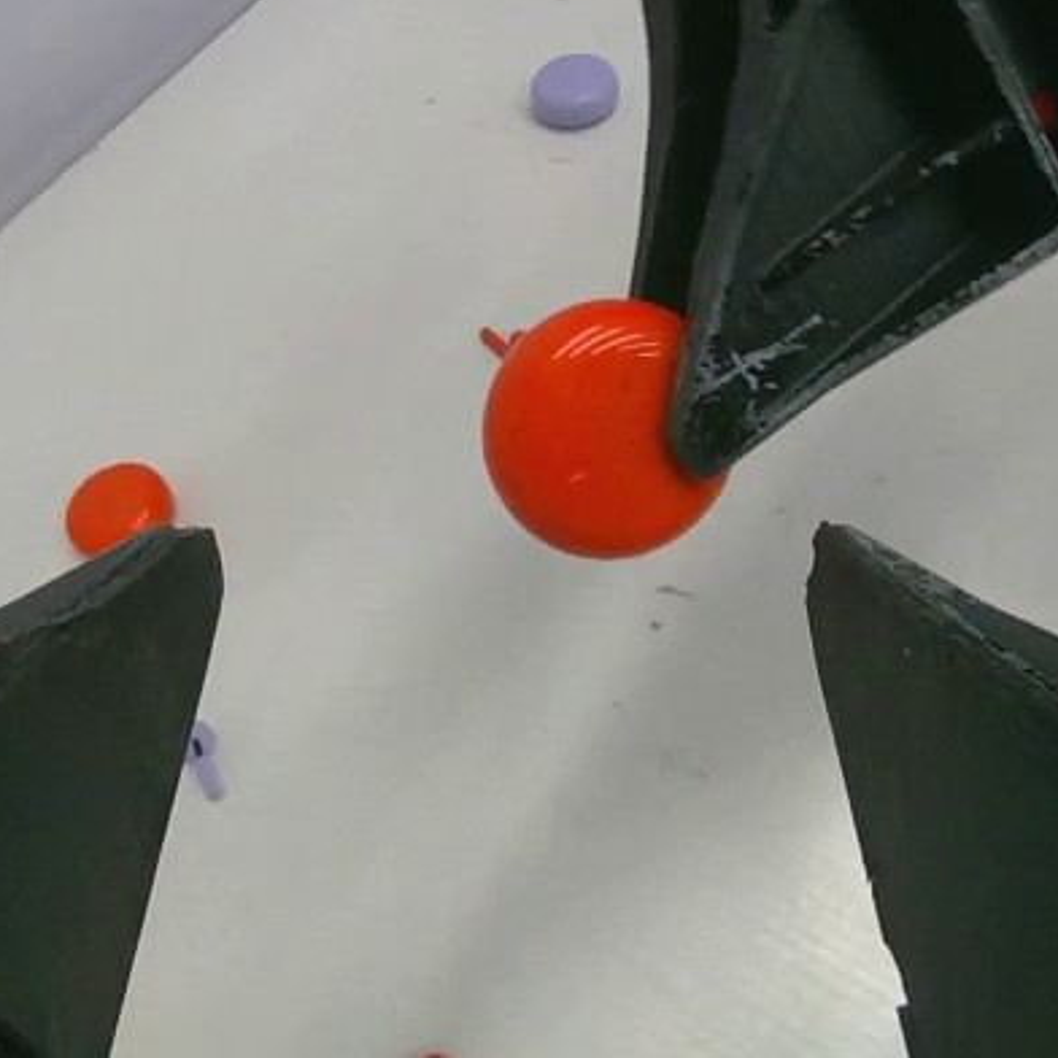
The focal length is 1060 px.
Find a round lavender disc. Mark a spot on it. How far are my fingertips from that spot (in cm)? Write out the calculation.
Where the fingertips would meet: at (506, 549), depth ≈ 14.9 cm
Round lavender disc: at (573, 93), depth ≈ 58.6 cm
Forward = object depth - fingertip depth = 58.6 - 14.9 = 43.7 cm
Right of the fingertips ≈ 3.7 cm
Down from the fingertips ≈ -20.0 cm
Straight-line distance = √(forward² + right² + down²) = √(43.7² + 3.7² + (-20.0)²) = 48.2 cm
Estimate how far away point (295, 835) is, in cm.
39.8
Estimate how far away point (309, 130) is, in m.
0.638
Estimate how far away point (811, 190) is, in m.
0.183
